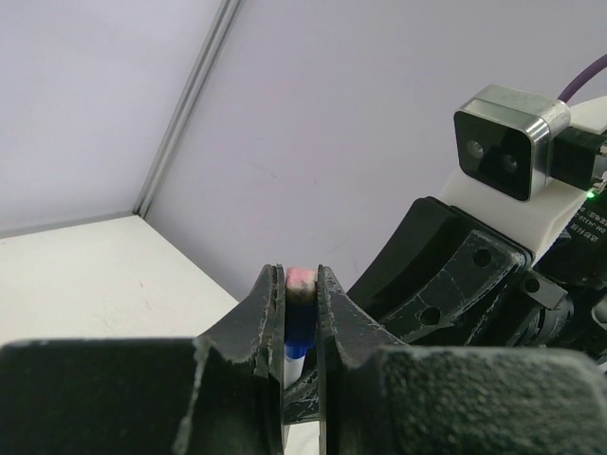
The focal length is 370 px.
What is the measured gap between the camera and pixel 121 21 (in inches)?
24.35

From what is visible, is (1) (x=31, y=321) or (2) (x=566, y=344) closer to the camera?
(2) (x=566, y=344)

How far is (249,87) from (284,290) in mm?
757

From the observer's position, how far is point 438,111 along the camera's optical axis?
0.65 m

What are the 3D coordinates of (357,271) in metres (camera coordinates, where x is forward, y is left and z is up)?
(0.765, -0.109, -0.083)

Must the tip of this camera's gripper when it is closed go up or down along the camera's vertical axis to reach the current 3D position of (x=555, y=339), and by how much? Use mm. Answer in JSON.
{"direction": "down", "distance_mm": 45}

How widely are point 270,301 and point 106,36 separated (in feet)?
2.28

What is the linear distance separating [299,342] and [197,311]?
0.64m

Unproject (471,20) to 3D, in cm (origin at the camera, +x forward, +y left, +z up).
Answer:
(60.7, -27.7, 34.8)

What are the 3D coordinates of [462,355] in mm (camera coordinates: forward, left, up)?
(33, -14, -11)

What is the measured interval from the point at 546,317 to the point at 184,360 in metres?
0.20

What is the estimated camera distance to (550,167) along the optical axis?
156 mm

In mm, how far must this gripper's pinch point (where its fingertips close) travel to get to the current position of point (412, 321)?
48

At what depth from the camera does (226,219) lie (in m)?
0.88

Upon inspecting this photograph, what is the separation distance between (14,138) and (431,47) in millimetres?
711

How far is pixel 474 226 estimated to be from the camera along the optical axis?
166mm

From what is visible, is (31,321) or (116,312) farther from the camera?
(116,312)

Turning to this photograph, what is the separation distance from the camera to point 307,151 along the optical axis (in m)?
0.76

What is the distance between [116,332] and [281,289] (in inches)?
22.89

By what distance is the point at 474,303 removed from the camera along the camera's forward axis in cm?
14.9

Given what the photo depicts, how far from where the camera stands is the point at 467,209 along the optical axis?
0.17 meters

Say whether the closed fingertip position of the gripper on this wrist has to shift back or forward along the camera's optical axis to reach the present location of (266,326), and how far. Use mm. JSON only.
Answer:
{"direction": "back", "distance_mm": 62}

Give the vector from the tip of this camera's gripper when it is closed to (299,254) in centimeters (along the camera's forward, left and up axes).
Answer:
(66.6, 1.0, -3.3)

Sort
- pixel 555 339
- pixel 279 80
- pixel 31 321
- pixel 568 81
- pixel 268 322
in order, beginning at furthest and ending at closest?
pixel 279 80
pixel 568 81
pixel 31 321
pixel 555 339
pixel 268 322

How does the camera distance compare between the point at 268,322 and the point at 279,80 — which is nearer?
the point at 268,322

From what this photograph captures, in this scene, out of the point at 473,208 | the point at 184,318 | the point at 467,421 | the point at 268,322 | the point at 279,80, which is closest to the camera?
the point at 467,421

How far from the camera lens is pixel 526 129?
14.4 centimetres
